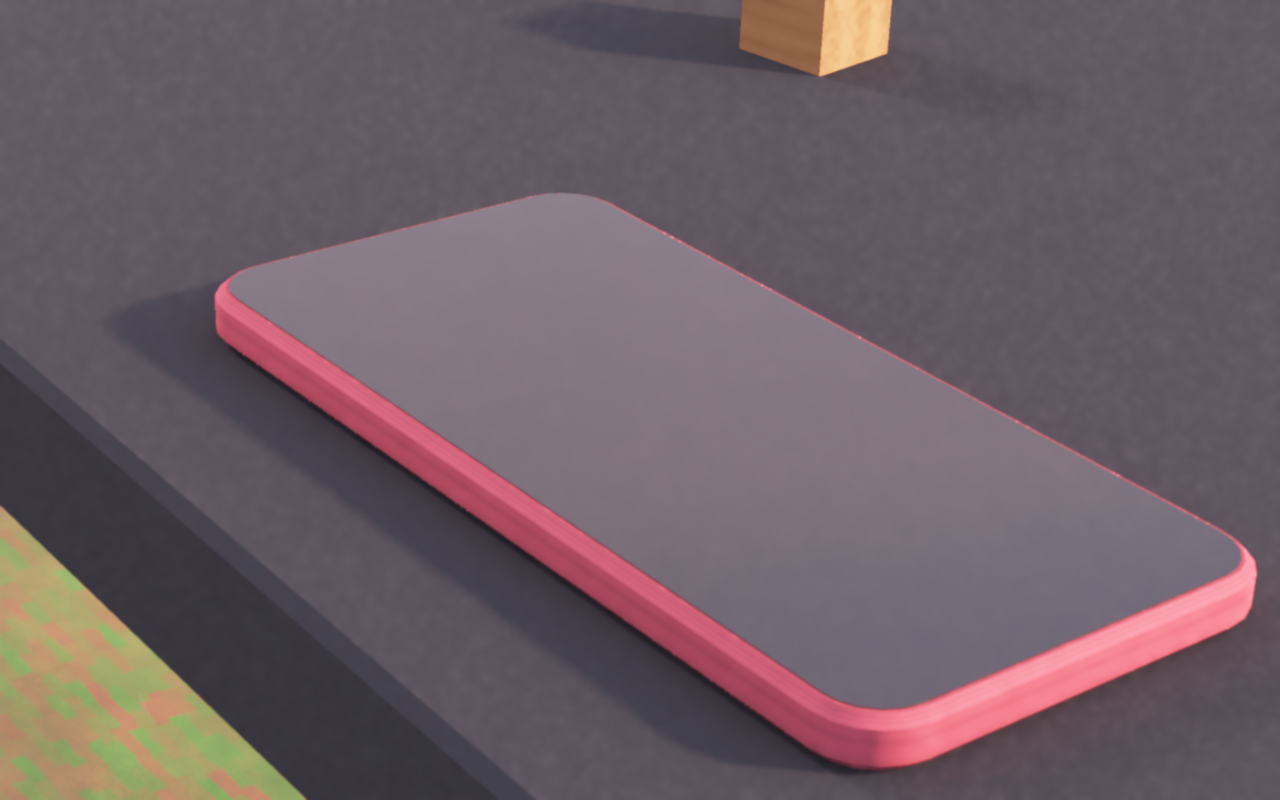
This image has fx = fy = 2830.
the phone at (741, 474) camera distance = 38.0cm
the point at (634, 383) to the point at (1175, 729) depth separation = 6.0cm
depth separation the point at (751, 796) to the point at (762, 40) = 22.7cm
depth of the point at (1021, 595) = 35.5cm
